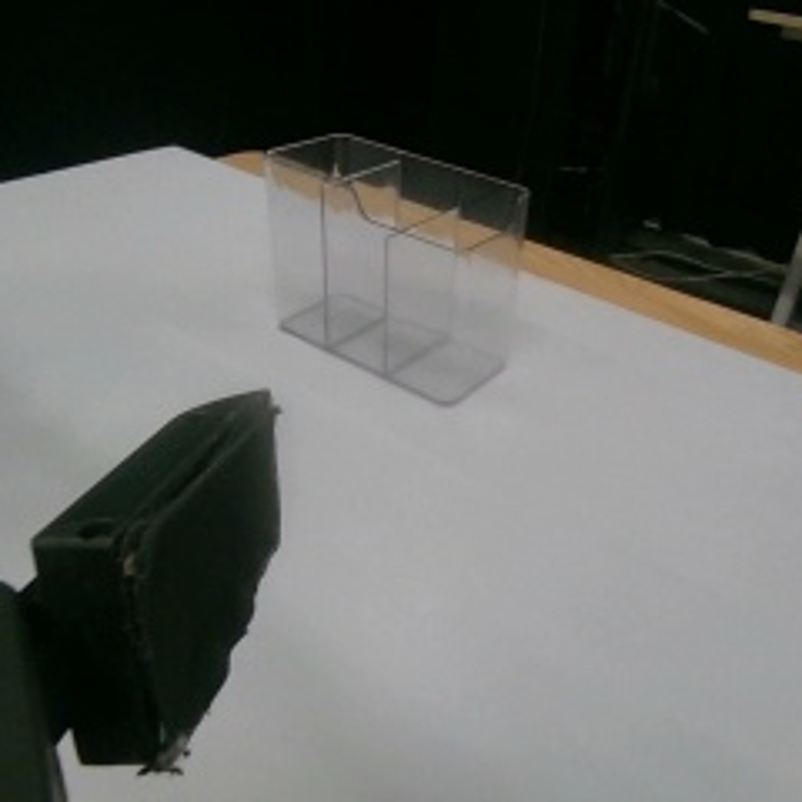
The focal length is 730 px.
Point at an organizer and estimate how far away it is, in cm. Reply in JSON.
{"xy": [395, 312], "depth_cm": 36.0}
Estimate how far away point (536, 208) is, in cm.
171.3
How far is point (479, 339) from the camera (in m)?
0.370
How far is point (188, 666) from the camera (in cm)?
7.0
